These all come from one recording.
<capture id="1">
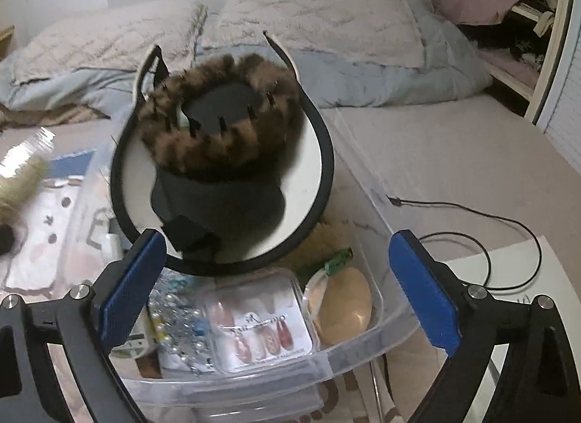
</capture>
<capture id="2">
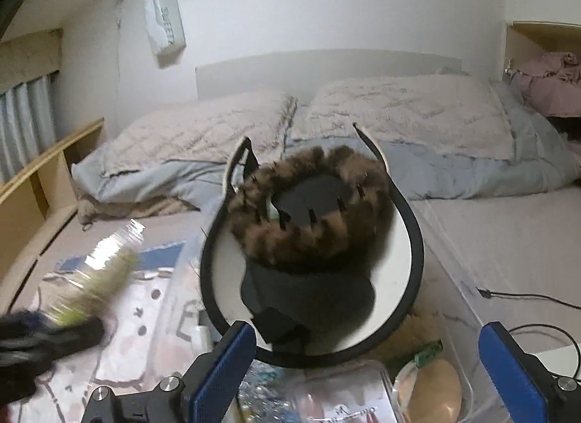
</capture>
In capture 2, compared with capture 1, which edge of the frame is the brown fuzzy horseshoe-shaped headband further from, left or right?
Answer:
left
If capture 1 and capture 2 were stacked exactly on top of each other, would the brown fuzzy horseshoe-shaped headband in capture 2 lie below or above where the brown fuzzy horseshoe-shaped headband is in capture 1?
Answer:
below
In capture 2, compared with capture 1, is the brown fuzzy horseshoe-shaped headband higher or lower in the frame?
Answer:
lower
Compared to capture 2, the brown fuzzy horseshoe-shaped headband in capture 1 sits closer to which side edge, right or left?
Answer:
left
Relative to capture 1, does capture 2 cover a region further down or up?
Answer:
up
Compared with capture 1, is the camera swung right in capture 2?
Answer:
no
